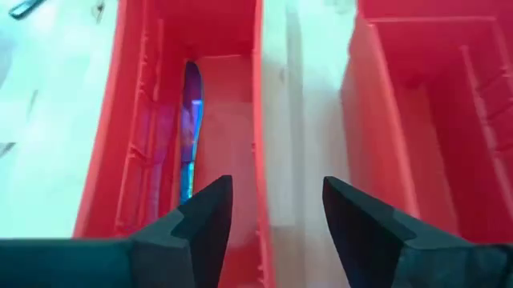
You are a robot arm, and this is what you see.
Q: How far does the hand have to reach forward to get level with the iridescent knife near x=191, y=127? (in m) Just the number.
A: 0.133
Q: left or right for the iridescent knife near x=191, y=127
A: left
